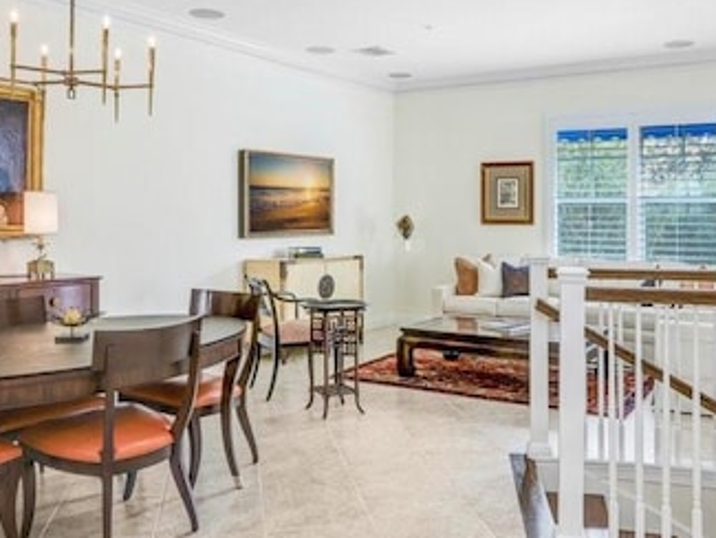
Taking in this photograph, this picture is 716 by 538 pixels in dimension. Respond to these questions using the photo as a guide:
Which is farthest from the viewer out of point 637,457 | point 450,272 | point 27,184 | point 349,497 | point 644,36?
point 450,272

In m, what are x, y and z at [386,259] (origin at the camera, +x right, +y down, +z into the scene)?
(0.35, -0.13, 8.54)

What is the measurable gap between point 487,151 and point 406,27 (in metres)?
2.46

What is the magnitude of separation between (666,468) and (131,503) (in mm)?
2268

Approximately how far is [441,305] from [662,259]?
2.23 m

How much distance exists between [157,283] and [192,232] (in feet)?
1.75

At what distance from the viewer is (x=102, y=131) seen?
5336 mm

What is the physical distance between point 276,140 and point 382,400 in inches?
114

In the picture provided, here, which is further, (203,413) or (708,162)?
(708,162)

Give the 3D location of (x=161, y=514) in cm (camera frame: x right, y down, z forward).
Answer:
(-83, 104, 326)

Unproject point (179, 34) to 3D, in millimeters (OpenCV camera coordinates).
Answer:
(-1427, -1898, 5850)

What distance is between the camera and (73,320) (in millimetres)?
3252

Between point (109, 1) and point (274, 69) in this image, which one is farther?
point (274, 69)

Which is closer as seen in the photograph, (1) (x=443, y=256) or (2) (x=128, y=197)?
(2) (x=128, y=197)

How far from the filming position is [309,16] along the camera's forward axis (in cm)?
556

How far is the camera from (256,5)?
5.28m

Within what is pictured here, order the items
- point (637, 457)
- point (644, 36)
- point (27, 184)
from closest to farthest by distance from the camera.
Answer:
point (637, 457) → point (27, 184) → point (644, 36)

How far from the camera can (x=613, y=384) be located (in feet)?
9.89

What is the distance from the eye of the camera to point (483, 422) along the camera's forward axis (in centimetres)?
458

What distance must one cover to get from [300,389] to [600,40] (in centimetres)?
396

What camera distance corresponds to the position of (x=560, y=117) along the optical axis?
24.7ft

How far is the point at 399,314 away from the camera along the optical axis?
342 inches

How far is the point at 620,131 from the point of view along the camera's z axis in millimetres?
7233
